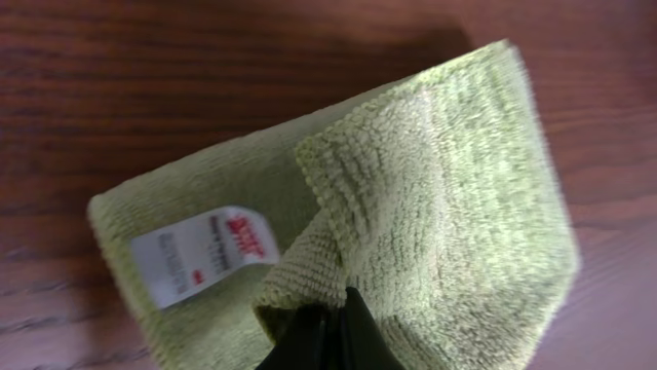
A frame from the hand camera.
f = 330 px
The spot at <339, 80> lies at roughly 0.135 m from the camera.
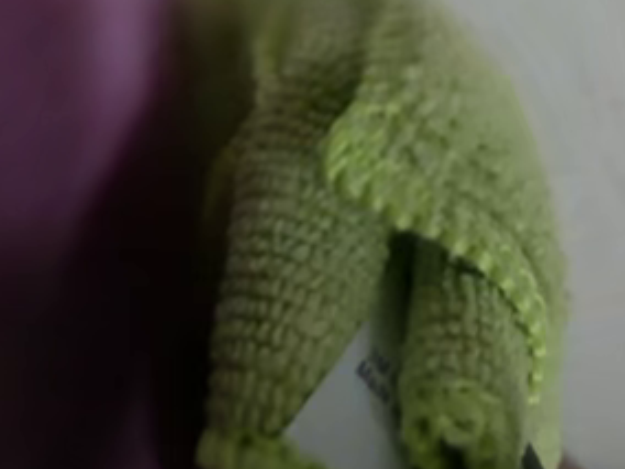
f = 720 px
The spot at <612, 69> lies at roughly 0.229 m from the camera.
